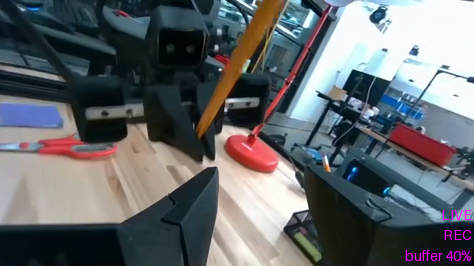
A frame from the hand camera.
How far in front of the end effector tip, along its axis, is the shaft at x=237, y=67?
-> 0.018 meters.
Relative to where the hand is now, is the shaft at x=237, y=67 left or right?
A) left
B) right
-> A) left
